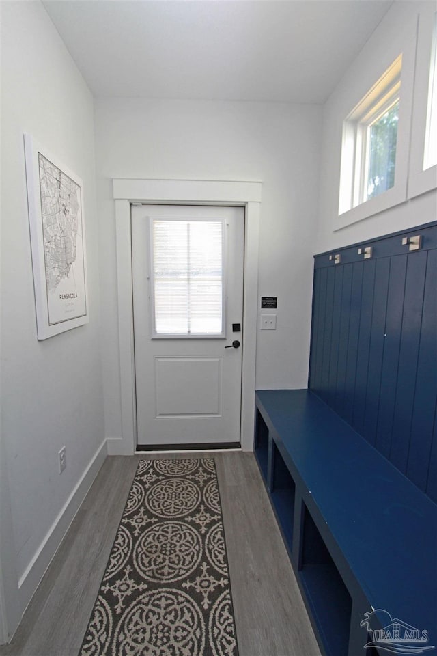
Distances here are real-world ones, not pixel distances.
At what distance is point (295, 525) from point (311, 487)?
30cm

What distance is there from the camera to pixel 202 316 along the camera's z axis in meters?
2.43

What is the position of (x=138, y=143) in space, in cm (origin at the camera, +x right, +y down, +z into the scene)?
(-58, -134, 219)

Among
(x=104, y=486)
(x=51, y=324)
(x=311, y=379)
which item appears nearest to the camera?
(x=51, y=324)

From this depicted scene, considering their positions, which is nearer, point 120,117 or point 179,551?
point 179,551

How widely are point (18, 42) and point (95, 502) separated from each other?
2.43 meters

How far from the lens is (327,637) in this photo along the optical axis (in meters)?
1.13

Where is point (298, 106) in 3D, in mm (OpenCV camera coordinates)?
(591, -1645, 2236)

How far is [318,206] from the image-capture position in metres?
2.36

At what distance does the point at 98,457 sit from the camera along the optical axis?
89.0 inches

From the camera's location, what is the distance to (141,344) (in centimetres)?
245

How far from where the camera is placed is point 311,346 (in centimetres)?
247

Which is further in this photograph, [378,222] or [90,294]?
[90,294]

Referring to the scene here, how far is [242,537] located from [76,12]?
2868 millimetres

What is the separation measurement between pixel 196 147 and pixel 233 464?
242 cm

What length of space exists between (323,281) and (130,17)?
1870mm

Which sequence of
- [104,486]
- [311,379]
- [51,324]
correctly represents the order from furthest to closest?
[311,379]
[104,486]
[51,324]

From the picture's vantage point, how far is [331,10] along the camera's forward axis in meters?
1.48

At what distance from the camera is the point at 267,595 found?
1365mm

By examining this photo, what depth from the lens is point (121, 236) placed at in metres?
2.27

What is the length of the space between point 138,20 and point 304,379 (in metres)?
2.50

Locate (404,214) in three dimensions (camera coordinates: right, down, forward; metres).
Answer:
(0.85, -0.52, 1.38)
